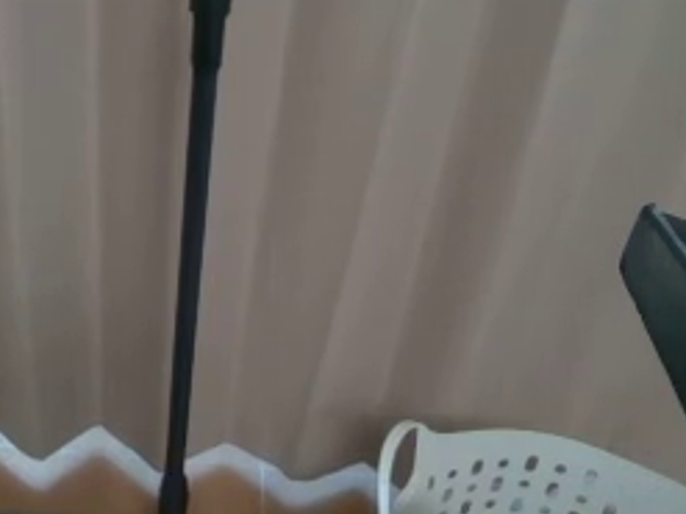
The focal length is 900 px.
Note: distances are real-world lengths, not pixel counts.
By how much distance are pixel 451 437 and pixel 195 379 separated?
0.397 metres

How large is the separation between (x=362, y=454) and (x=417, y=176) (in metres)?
0.498

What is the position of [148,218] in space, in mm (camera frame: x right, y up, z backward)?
(-246, 49, -1123)

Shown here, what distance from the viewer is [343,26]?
3.277 feet

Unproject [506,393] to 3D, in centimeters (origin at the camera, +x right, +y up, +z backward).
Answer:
(22.9, -19.5, -131.7)

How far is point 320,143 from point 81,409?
0.576m

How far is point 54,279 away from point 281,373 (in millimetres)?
351

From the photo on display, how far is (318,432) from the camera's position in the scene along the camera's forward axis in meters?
1.335

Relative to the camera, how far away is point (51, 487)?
131.7 cm

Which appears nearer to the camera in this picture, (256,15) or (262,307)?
(256,15)

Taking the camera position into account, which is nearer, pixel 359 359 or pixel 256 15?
pixel 256 15

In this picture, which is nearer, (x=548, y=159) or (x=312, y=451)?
(x=548, y=159)

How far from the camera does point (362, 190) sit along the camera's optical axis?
1098 mm

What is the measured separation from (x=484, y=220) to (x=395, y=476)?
0.465 meters

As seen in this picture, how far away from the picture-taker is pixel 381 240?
45.42 inches

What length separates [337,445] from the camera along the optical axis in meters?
1.376

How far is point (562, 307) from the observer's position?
4.048ft

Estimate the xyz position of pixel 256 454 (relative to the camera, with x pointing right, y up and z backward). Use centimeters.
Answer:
(-13.5, -30.8, -139.5)

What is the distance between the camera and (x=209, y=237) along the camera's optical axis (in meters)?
1.119

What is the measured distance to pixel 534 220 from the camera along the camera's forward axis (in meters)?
1.129

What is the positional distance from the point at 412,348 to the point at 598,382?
0.274m
